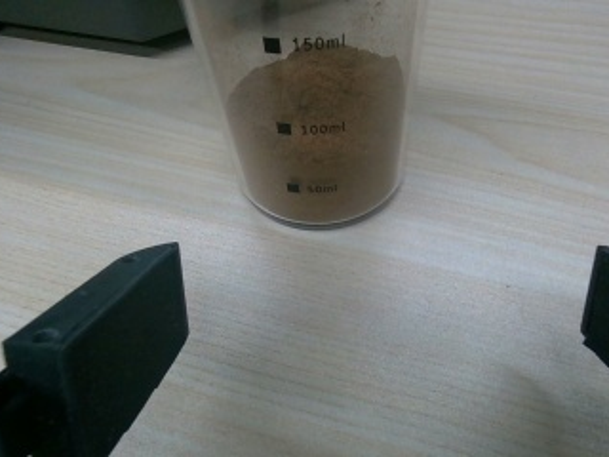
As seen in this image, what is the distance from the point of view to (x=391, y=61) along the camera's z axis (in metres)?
0.105

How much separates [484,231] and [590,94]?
104 mm

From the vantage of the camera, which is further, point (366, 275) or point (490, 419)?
point (366, 275)

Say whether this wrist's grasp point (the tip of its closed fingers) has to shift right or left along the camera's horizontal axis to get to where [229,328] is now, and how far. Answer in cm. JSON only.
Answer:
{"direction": "left", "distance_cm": 4.2}

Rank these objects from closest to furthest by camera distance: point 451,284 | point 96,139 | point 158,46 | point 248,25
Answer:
point 248,25, point 451,284, point 96,139, point 158,46

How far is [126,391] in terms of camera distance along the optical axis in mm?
68

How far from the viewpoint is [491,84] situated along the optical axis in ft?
0.617

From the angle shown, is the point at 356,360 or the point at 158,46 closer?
the point at 356,360

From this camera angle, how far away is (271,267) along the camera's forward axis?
13.7 cm

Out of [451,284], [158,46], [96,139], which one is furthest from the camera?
[158,46]

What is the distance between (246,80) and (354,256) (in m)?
0.064

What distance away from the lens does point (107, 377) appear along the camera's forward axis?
63 mm

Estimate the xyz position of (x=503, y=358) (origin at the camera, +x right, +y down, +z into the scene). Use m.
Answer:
(0.057, 0.037, 0.112)

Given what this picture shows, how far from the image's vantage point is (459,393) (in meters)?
0.108

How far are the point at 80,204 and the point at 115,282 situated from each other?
0.105 meters

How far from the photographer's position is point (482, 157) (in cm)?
16.0

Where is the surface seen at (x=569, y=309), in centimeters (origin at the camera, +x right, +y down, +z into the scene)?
(8.1, 2.5, 11.9)

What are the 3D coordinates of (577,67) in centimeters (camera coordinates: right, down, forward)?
(13.6, -8.0, 19.2)

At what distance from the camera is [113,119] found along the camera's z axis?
189 mm

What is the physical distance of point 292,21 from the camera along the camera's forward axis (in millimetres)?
92

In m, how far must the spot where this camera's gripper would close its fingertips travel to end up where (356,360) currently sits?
0.030

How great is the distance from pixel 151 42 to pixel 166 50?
0.041 feet

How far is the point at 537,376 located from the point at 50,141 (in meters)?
0.201

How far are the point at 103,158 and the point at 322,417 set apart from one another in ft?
0.436

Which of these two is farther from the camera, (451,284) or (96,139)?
(96,139)

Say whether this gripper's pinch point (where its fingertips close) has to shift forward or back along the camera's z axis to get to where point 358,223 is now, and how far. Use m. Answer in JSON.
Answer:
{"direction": "forward", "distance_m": 0.034}

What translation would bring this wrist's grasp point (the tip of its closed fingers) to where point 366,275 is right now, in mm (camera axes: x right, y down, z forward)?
(1, 6, 21)
